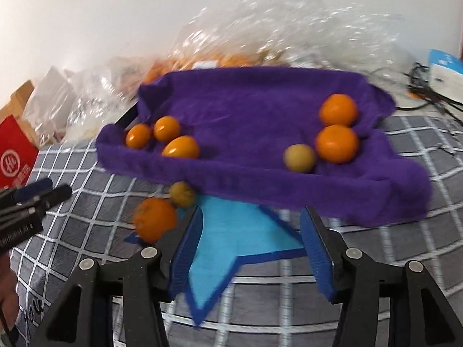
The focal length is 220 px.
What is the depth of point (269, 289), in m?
0.136
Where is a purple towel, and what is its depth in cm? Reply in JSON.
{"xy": [244, 116], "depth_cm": 28.7}
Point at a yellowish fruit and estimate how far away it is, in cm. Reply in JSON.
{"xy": [299, 158], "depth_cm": 19.3}
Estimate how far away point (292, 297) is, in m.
0.129
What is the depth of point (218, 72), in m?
0.344
